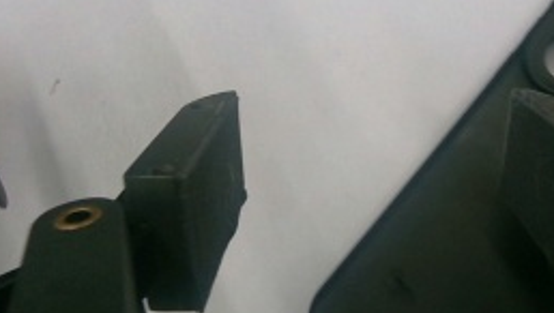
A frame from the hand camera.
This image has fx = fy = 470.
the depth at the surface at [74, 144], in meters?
About 0.230 m from the camera.
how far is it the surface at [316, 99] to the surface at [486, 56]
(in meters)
Looks like 0.062 m.
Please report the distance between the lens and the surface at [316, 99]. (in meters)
It's 0.174 m away.
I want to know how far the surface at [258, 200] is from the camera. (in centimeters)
Roughly 17.4 cm from the viewpoint.
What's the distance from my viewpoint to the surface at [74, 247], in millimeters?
Roughly 71 mm from the viewpoint.
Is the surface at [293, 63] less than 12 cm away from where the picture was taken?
No.
